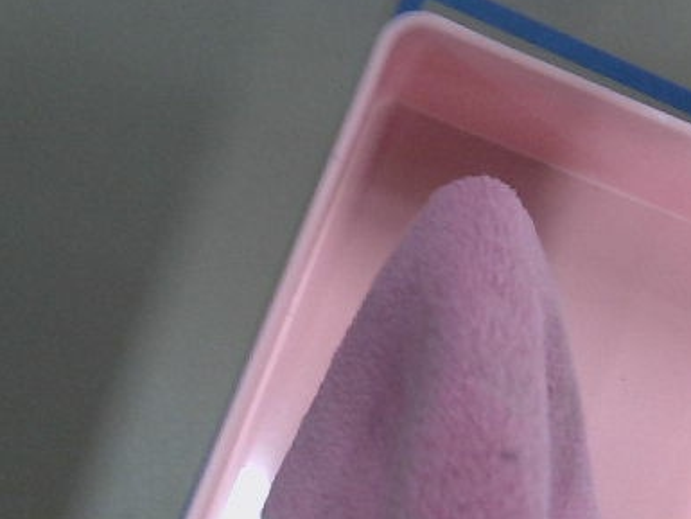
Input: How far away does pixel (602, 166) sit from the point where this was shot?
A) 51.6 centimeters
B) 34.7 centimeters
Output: B)
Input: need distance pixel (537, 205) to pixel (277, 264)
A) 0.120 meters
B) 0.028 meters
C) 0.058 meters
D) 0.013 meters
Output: A)
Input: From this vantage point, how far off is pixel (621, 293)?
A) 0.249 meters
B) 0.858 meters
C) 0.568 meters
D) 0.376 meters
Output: D)
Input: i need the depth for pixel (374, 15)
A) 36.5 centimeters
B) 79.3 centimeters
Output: A)
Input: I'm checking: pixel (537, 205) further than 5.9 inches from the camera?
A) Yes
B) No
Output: A)
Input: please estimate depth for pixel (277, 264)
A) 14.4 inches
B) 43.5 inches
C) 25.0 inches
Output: A)
